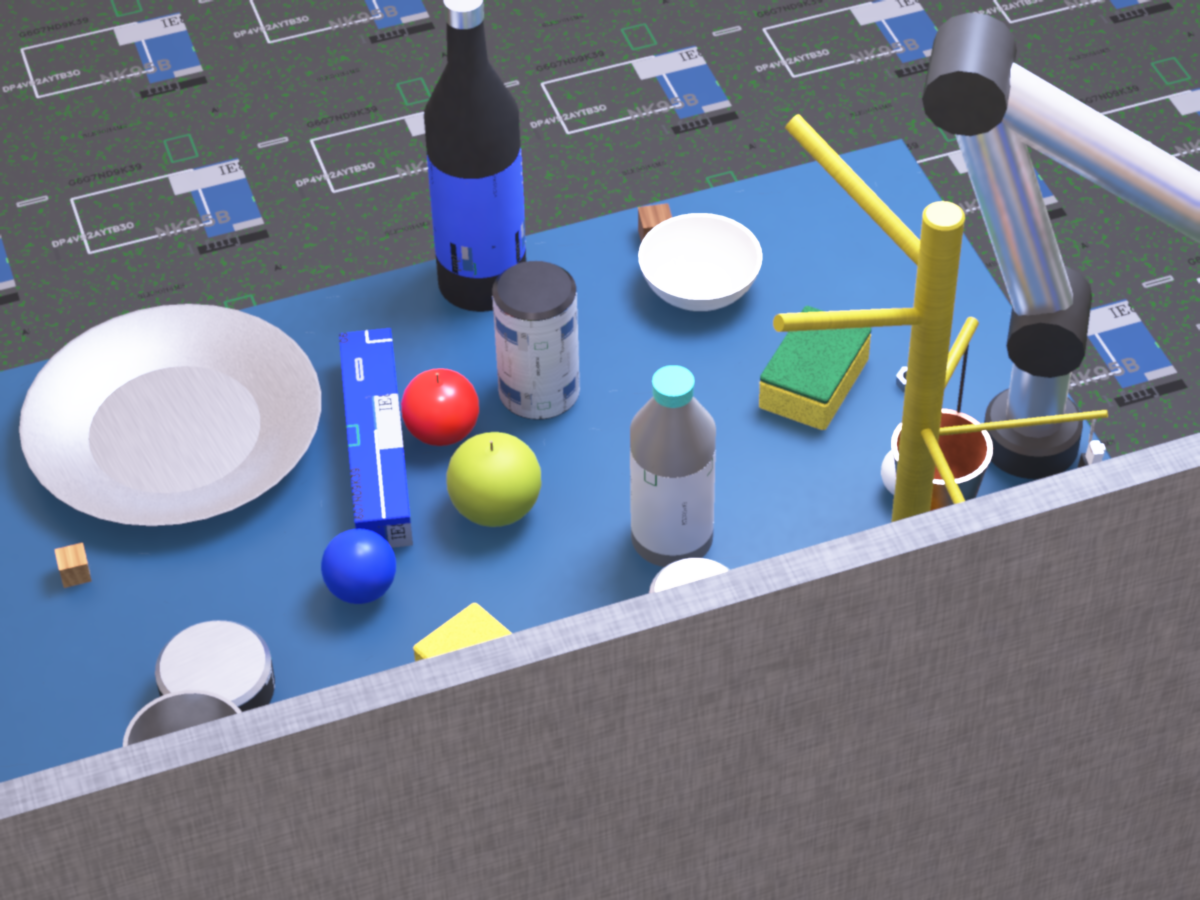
How much distance separates the camera from the ball at [358, 566]? Measure in feet. Roughly is fine. Digits only. -> 6
At what distance from the camera does the spot at [433, 30] appear? Measure in feet. Roughly is fine. Digits only. -> 12
Given 2 feet, is the spot at [702, 687] nearer the camera than that? Answer yes or no. -> no
Determine whether the spot at [296, 775] is positioned farther from the camera than the can at [536, 339]. Answer yes or no. -> no
Tell me if the spot at [669, 466] is nearer to the camera than 20 feet. Answer yes or no. -> yes
What's the camera-distance offset of the spot at [90, 315] beyond the bottle at [473, 166]? Measure in feet. Roughly is fine. Digits only. -> 4
Distance from camera to the spot at [876, 454]: does it exceed 4 feet? Answer yes or no. -> yes
